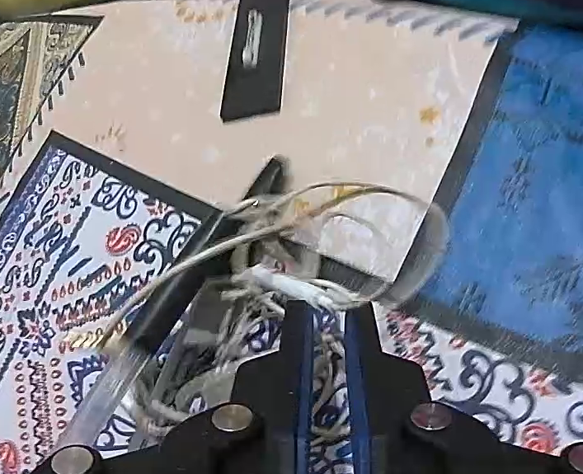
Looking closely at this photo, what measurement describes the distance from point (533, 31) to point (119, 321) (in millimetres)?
187

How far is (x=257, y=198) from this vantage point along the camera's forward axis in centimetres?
17.5

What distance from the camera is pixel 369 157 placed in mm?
167

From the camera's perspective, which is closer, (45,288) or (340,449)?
(340,449)

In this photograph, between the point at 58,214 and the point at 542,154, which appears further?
the point at 58,214

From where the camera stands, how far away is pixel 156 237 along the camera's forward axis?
7.38 inches

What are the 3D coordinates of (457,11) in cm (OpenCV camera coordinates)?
(7.9, -10.8, 21.8)

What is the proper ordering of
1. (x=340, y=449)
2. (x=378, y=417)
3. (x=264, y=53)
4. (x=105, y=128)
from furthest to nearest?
(x=105, y=128), (x=264, y=53), (x=340, y=449), (x=378, y=417)

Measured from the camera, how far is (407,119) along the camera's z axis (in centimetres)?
16.6

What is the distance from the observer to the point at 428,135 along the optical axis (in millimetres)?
162

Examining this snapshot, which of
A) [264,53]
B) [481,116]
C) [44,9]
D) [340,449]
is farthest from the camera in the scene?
[44,9]

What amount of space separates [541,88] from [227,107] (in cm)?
11.9

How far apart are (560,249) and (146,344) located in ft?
0.429

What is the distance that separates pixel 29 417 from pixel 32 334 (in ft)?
0.117

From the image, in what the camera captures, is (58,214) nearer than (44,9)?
Yes

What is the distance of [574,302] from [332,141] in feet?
0.315

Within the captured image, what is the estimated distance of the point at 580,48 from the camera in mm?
151

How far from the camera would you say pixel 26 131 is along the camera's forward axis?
0.252m

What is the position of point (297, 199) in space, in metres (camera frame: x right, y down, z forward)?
(0.002, -0.013, 0.171)

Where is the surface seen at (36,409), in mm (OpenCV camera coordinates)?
(-103, 71, 179)

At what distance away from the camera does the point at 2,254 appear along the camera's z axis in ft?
0.723

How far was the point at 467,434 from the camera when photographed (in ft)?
0.244

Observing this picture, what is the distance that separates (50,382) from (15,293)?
0.051m
